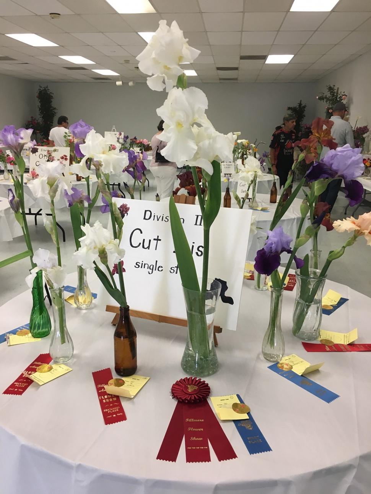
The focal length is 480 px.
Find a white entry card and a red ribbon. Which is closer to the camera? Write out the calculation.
White entry card: at (162, 258), depth ≈ 133.5 cm
Red ribbon: at (192, 428), depth ≈ 100.8 cm
Comparison: 100.8 < 133.5
Closer: red ribbon
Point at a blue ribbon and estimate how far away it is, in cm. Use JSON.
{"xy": [305, 384], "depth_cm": 113.4}
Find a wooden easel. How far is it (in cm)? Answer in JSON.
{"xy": [157, 319], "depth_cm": 130.8}
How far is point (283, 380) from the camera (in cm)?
115.0
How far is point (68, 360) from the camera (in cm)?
119.5
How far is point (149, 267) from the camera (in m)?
1.349
